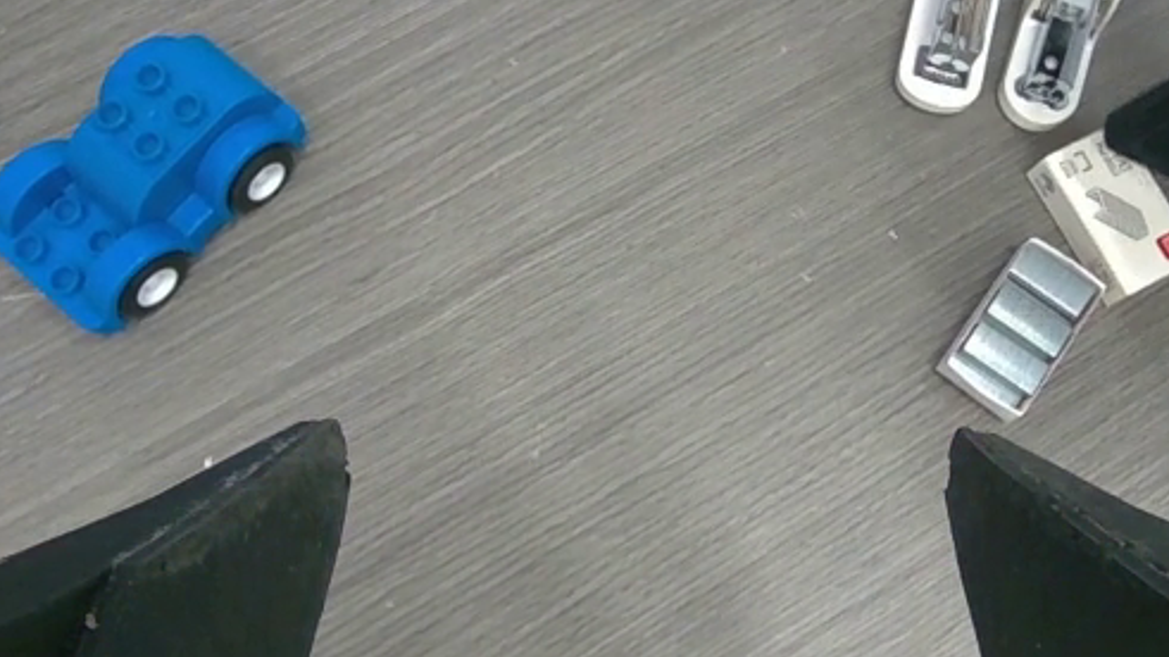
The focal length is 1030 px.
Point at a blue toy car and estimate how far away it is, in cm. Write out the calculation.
Position in the image: (117, 196)
Edges: (33, 285), (249, 74)
Size in pixels = sqrt((249 - 33)^2 + (285 - 74)^2) = 302 px
Physical size ≈ 9.4 cm
Depth = focal length * physical size / size in pixels = 1030 * 9.4 / 302 = 32.1 cm
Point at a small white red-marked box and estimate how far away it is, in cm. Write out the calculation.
Position in the image: (1101, 194)
Edges: (1071, 144), (1156, 285)
Size in pixels = sqrt((1156 - 1071)^2 + (285 - 144)^2) = 165 px
Physical size ≈ 5.5 cm
Depth = focal length * physical size / size in pixels = 1030 * 5.5 / 165 = 34.3 cm
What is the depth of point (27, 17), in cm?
35.6
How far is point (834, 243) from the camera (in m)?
0.351
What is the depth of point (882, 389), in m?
0.340
